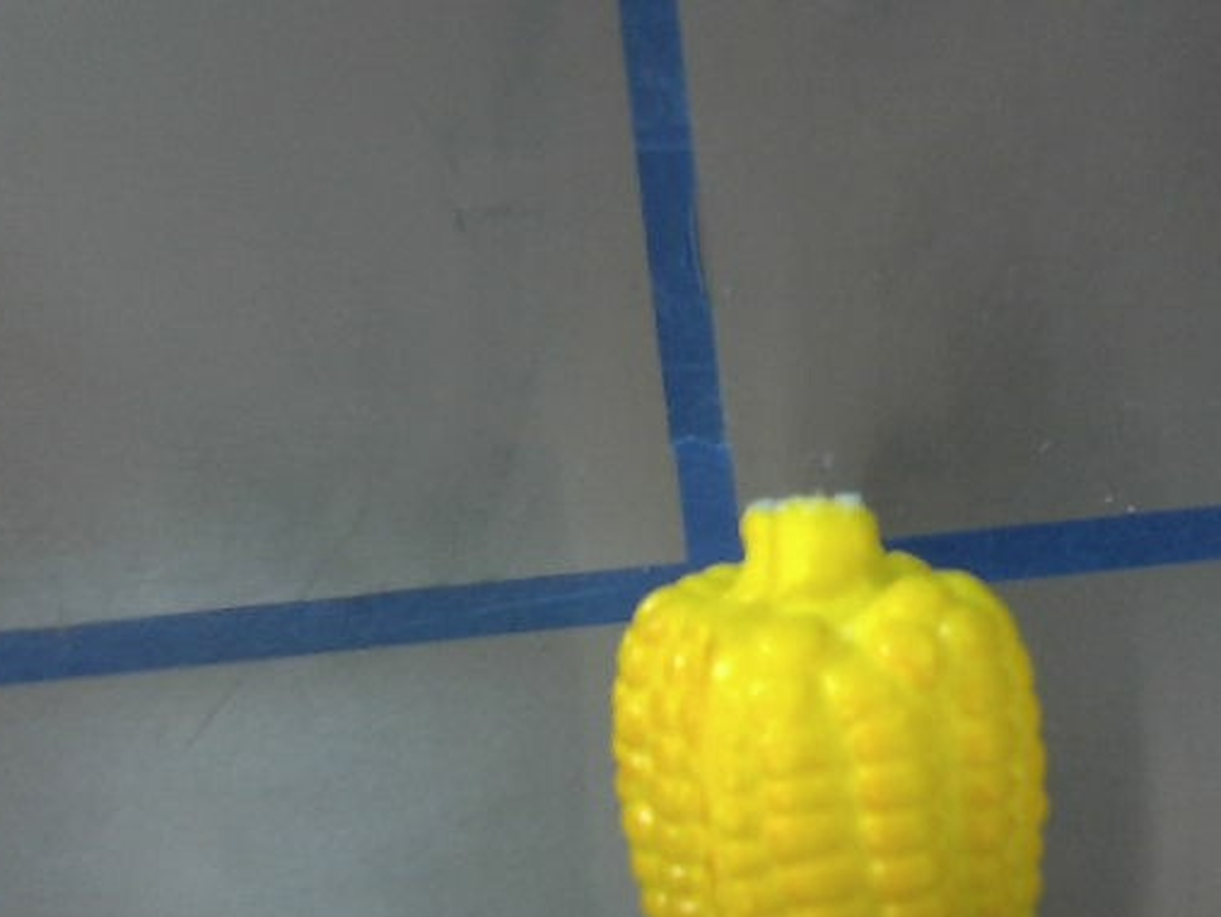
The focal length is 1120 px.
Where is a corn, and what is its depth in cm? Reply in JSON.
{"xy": [831, 754], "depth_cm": 11.7}
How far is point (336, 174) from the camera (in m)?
0.189
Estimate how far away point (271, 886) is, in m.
0.209
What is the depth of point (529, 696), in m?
0.204
